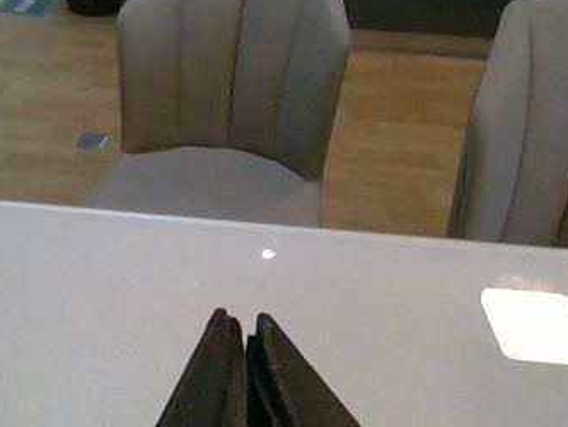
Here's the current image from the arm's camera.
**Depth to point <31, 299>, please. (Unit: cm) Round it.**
63 cm

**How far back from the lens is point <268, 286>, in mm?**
689 mm

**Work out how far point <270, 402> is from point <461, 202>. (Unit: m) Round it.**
1.14 m

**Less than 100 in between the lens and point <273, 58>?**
Yes

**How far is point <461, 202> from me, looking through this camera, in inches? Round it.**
47 in

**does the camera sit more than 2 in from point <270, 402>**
Yes

